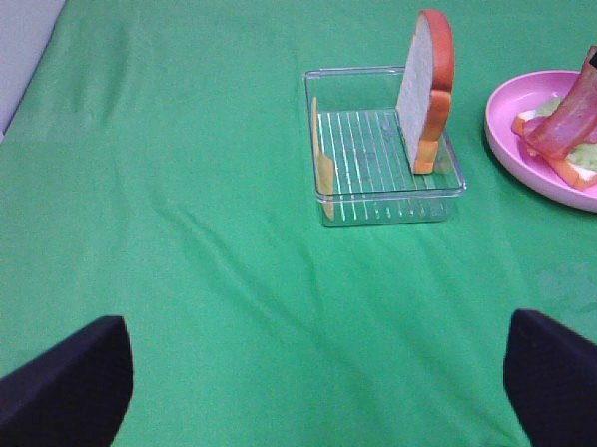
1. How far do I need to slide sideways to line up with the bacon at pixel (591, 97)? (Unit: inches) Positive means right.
+10.0
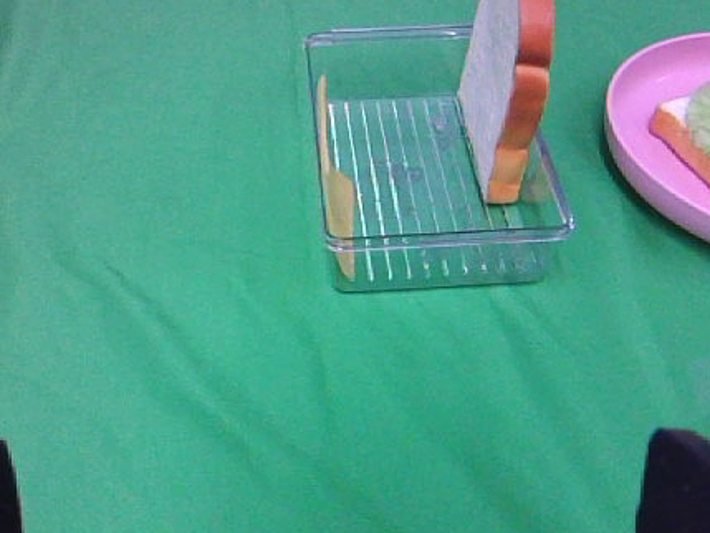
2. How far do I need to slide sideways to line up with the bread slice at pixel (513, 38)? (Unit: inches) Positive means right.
+4.1
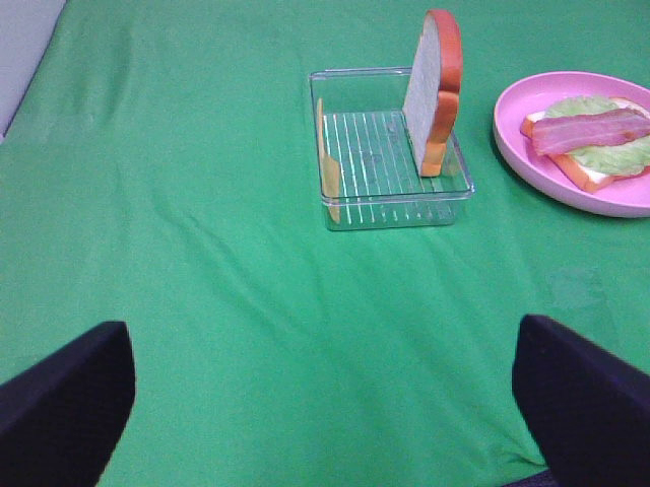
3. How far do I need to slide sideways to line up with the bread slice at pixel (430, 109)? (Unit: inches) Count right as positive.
+4.0
